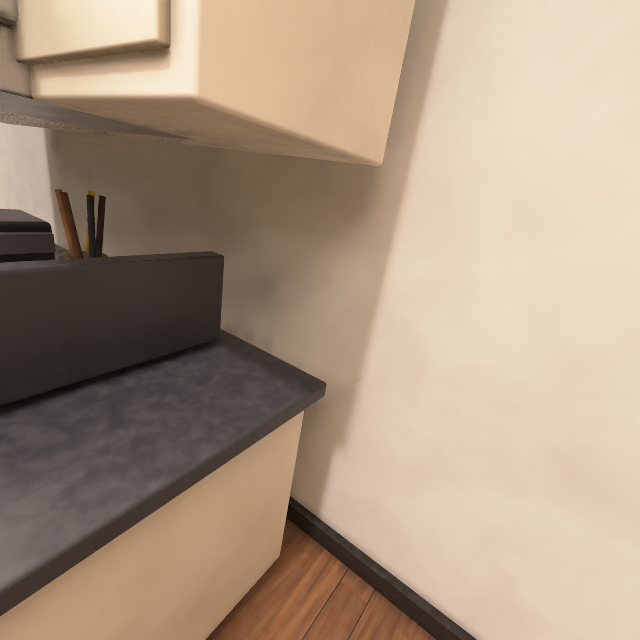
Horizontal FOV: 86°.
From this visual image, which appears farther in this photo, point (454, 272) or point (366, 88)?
point (454, 272)

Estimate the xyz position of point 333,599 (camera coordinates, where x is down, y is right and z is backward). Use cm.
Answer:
(112.9, 5.5, -137.6)

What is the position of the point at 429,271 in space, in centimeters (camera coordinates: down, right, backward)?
(-15.2, 34.4, -107.1)

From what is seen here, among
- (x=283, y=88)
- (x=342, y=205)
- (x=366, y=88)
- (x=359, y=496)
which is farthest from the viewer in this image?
(x=359, y=496)

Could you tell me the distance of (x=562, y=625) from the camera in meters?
1.059

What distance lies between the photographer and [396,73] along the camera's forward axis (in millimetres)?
812

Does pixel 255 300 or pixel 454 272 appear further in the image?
pixel 255 300

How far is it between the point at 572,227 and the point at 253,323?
122.0 cm

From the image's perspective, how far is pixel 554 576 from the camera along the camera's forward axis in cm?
104.3

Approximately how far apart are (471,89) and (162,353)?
119.9 cm

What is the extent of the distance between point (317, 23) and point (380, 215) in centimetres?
61.0

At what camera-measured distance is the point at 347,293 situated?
1.260 meters

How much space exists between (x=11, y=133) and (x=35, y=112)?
2590mm

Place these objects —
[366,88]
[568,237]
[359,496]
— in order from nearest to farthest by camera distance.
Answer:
[366,88]
[568,237]
[359,496]

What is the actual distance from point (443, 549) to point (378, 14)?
159.8 cm

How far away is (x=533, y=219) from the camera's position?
34.96 inches

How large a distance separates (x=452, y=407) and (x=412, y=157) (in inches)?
31.43

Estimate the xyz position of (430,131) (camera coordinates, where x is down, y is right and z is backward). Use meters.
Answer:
(-0.545, 0.320, -0.986)

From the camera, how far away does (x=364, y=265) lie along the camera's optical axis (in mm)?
1197

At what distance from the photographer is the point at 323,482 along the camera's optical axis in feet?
5.047

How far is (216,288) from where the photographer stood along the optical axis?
4.034ft

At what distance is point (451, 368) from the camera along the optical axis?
109.4 cm

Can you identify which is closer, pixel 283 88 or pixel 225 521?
pixel 283 88
